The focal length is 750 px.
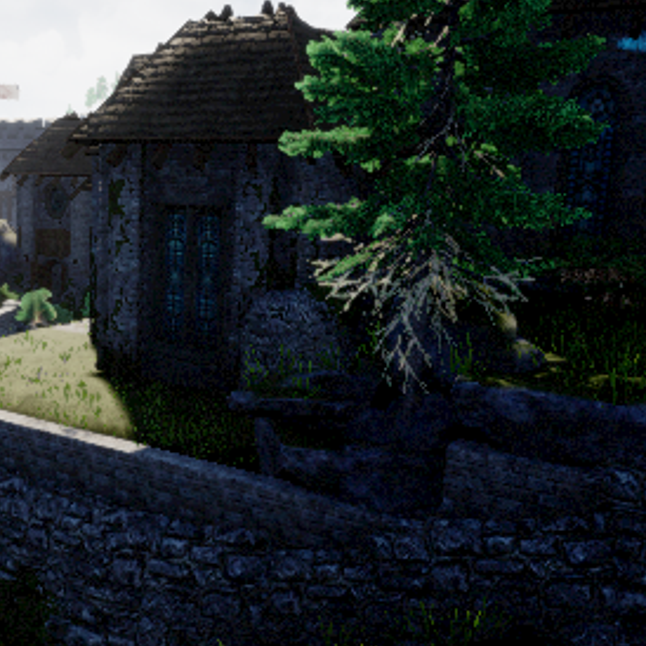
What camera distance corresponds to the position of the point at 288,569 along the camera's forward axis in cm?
1167

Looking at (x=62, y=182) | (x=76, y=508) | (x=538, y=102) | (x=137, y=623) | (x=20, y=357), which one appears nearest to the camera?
(x=538, y=102)

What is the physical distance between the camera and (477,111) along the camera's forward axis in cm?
1011

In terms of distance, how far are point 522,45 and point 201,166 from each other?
887cm

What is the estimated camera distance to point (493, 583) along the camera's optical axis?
1010 cm

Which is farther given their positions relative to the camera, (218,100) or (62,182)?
(62,182)

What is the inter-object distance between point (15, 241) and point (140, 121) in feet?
92.9

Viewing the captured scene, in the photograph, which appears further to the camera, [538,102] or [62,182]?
[62,182]

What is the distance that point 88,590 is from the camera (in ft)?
43.5

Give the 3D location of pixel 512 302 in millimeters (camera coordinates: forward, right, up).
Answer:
(16157, 4019, 412)

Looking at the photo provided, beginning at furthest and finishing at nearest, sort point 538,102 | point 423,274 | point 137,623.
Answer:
1. point 137,623
2. point 423,274
3. point 538,102

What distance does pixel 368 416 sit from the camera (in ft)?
41.1

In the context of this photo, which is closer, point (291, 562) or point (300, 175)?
point (291, 562)

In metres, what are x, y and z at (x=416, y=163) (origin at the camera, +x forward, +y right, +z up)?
(11.23, 1.36, 2.34)

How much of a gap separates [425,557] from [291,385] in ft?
12.4

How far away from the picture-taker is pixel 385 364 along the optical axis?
13255mm

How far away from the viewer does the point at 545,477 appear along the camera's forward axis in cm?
1004

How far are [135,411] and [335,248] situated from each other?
20.2 feet

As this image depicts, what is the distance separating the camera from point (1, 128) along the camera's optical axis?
7919 cm

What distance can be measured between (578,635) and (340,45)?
26.6ft

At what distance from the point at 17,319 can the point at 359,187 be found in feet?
56.9

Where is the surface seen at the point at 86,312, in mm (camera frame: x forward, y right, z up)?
(35889, -11380, 478)

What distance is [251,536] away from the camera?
1232 centimetres
